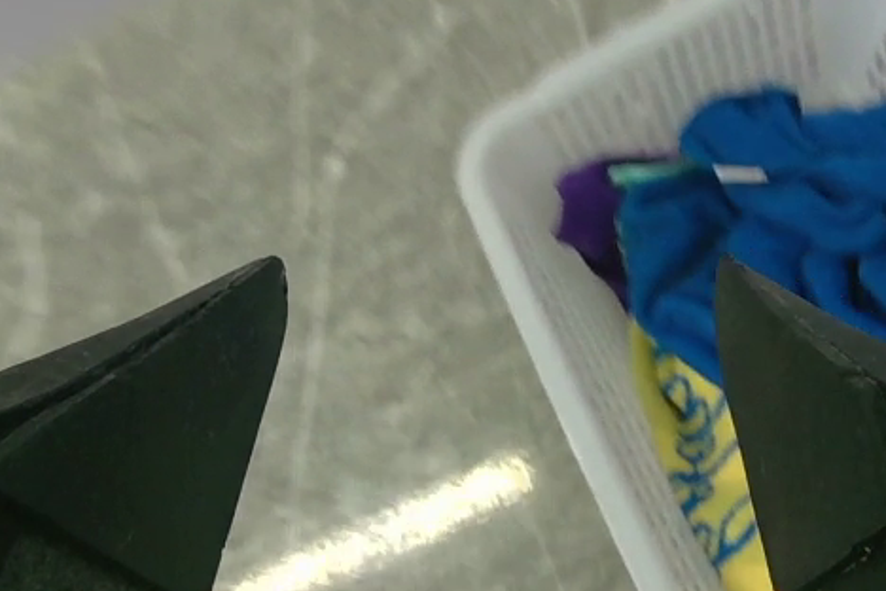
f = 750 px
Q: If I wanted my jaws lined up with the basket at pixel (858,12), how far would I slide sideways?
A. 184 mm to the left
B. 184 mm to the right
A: B
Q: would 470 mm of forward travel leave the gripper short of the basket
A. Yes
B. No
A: B
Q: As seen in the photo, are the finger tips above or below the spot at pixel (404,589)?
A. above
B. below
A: A
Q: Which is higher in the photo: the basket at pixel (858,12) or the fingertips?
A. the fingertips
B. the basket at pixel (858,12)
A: B
